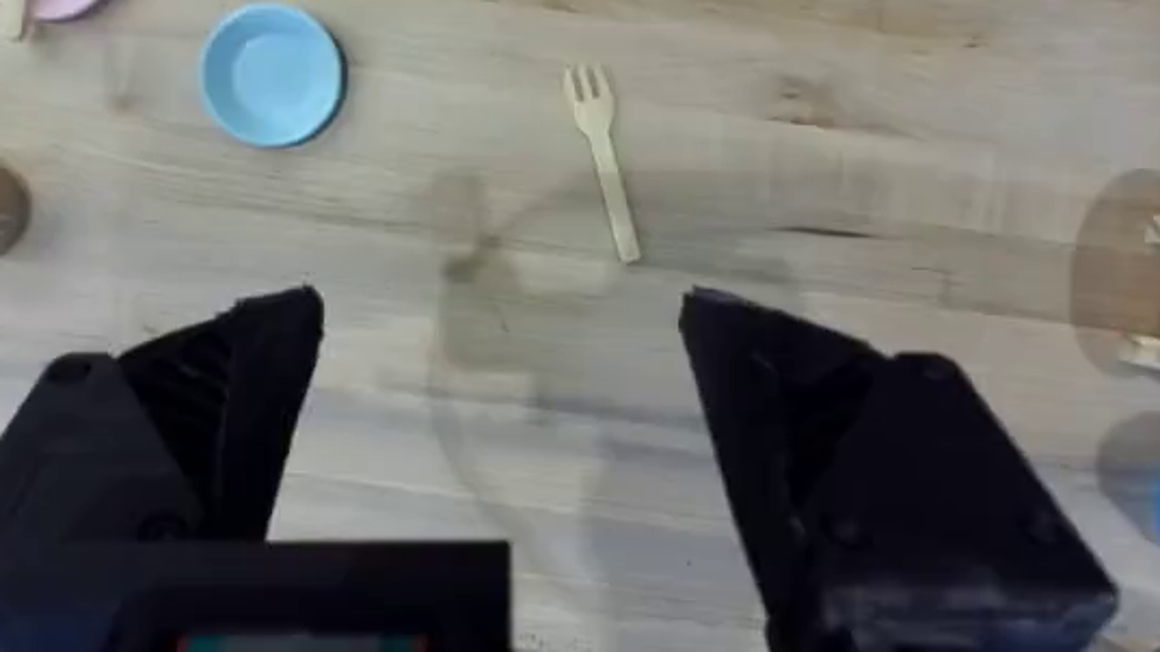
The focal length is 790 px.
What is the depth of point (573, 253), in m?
0.452
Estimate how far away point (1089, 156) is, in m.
0.449
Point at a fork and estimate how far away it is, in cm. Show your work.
Location: (590, 102)
Edge pixels: (579, 66), (639, 245)
Apparent span = √((639 - 579)² + (245 - 66)²) = 189 px
Real span ≈ 10.7 cm
Depth = focal length × real span / apparent span = 790 × 10.7 / 189 = 44.7 cm
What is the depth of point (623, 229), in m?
0.447
